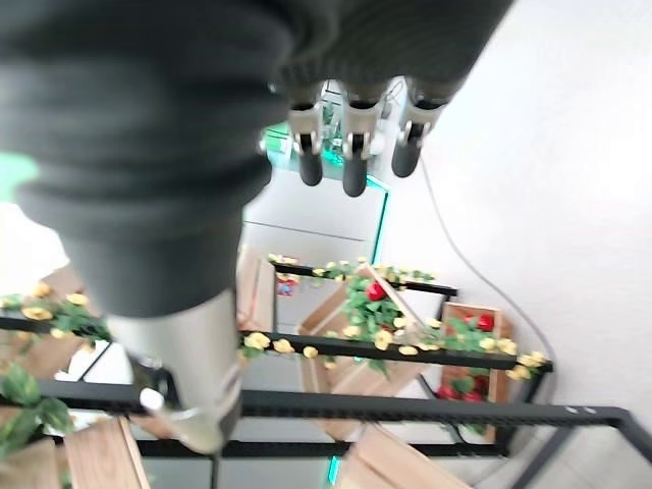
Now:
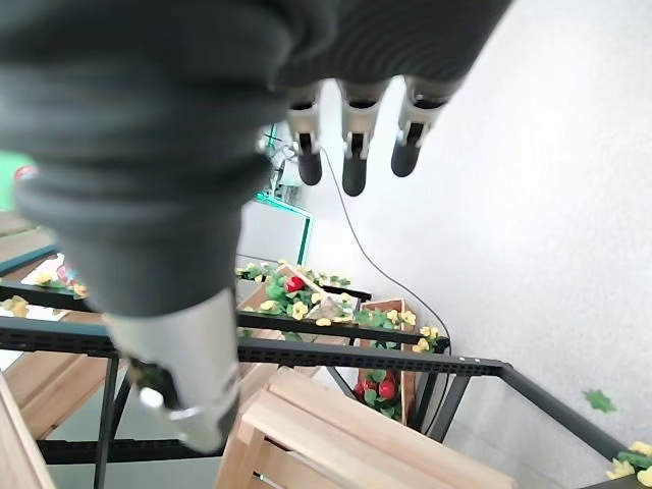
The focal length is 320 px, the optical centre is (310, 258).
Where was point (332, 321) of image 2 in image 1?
[418, 349]
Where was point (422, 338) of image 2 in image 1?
[519, 365]
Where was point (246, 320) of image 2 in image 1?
[327, 347]
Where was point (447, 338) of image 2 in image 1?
[550, 363]
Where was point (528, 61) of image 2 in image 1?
out of view
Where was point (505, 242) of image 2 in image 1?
[645, 266]
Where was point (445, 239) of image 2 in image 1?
[560, 247]
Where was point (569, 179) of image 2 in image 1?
out of view
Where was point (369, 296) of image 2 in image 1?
[455, 293]
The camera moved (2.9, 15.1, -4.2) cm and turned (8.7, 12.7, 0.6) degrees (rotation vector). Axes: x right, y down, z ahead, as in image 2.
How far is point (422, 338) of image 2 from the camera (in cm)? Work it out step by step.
Same point in image 1: (519, 365)
Lens distortion: small
Without the rotation = (519, 365) rotated by (-8.7, -12.7, -0.6) degrees = (439, 405)
Parallax in y = 405 − 338 = 67 px
Pixels from centre = 405 − 258 = 147 px
Depth = (focal length × move down − pixels from centre × move ahead) ÷ parallax = (320 × 15.1 − 147 × (-4.2)) ÷ 67 = (4832 − (-617.4)) ÷ 67 = 5449.4 ÷ 67 = 81.3 cm
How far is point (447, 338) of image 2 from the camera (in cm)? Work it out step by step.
Same point in image 1: (550, 363)
Lens distortion: small
Without the rotation = (550, 363) rotated by (-8.7, -12.7, -0.6) degrees = (465, 400)
Parallax in y = 400 − 338 = 62 px
Pixels from centre = 400 − 258 = 142 px
Depth = (focal length × move down − pixels from centre × move ahead) ÷ parallax = (320 × 15.1 − 142 × (-4.2)) ÷ 62 = (4832 − (-596.4)) ÷ 62 = 5428.4 ÷ 62 = 87.6 cm
